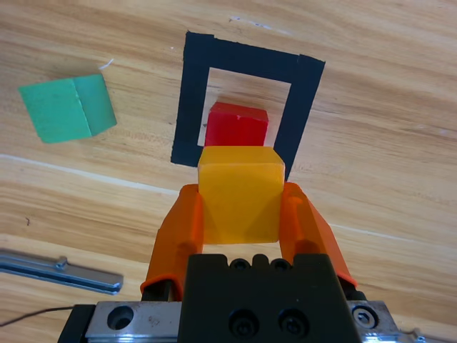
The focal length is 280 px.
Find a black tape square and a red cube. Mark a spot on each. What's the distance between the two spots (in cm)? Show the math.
Black tape square: pixel (191, 101), depth: about 22.0 cm
Red cube: pixel (236, 125), depth: about 18.4 cm
Gap in the image plane: about 4.3 cm
Depth gap = 22.0 - 18.4 = 3.6 cm
Total distance = sqrt(gap in the image plane^2 + depth gap^2) = sqrt(4.3^2 + 3.6^2) = 5.6 cm
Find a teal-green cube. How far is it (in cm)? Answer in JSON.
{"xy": [68, 107], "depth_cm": 18.7}
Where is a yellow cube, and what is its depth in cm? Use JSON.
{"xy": [239, 200], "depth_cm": 13.1}
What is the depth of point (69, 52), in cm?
21.1
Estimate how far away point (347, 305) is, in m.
0.069
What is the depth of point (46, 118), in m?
0.191
